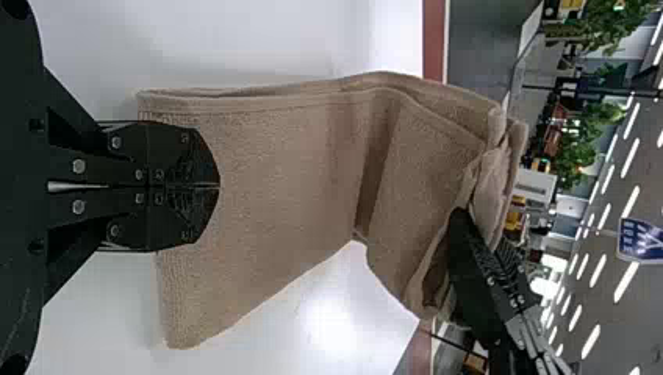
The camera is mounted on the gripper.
The spot at [660, 142] is at a depth of 7.1m.
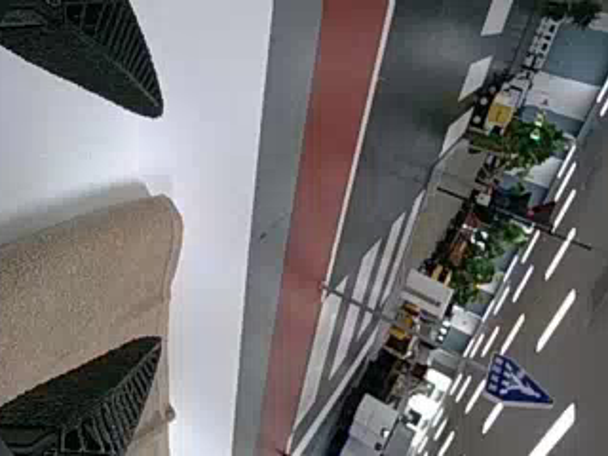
The spot at [323, 409] is at a depth of 6.5m.
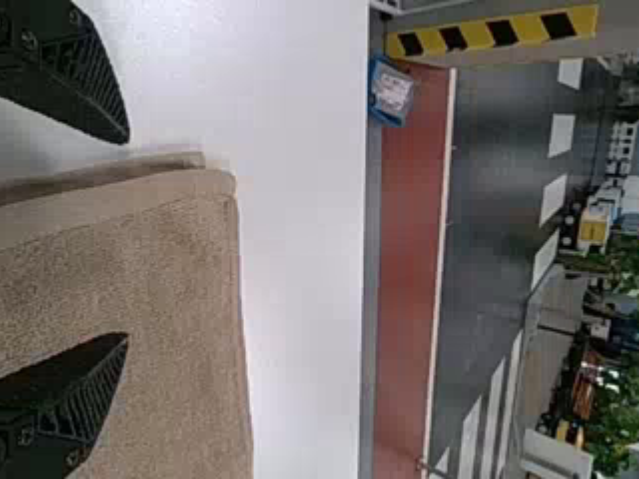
The spot at [436, 300] is at a depth of 3.1m.
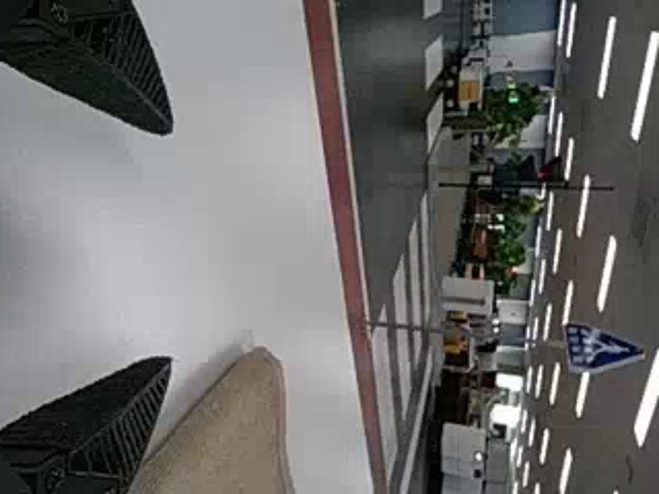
The spot at [616, 161] is at a depth of 6.3m.
